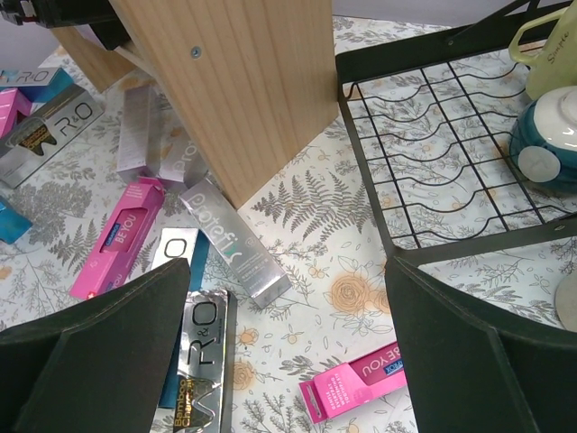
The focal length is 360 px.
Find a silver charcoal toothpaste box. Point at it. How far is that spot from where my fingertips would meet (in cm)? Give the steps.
Where the fingertips would meet: at (285, 266), depth ≈ 14.9 cm
Silver charcoal toothpaste box: at (263, 279), depth ≈ 36.3 cm
Ahead = object depth - fingertip depth = 36.3 - 14.9 = 21.4 cm
Right of the fingertips ≈ -2.4 cm
Down from the fingertips ≈ 4.1 cm
Total distance = √(ahead² + right² + down²) = √(21.4² + (-2.4)² + 4.1²) = 21.9 cm
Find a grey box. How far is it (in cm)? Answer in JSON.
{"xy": [65, 116], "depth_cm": 55.3}
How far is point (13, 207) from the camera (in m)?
0.53
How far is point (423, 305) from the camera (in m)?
0.11
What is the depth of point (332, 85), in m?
0.45
